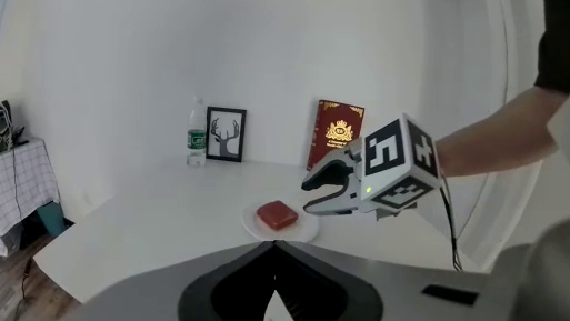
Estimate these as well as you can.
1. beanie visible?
no
